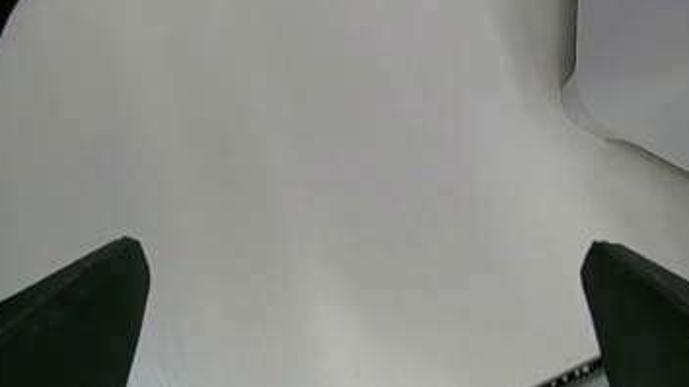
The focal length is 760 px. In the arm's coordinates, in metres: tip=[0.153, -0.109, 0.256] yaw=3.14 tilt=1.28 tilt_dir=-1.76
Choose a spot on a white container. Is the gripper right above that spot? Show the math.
White container: at (680, 80)
Where the gripper would land: (88, 357)
Offset right in the image ≈ 0.317 m
Offset up in the image ≈ 0.184 m
Image right, in the arm's axes = (cos(yaw), sin(yaw)) = (cos(3.14), sin(3.14)) = (-1.000, 0.002)
Image up, in the arm's axes = (-sin(yaw), cos(yaw)) = (-0.002, -1.000)
Move = offset right × image right + offset up × image up = 0.317 × (-1.000, 0.002) + 0.184 × (-0.002, -1.000) = (-0.317, -0.183) m
New position = tip + move = (0.153, -0.109) + (-0.317, -0.183) = (-0.164, -0.292) m
Length of the move = √((-0.317)² + (-0.183)²) = 0.366 m
Lined up (within 0.02 m)? 0.366 ≥ 0.02, so no
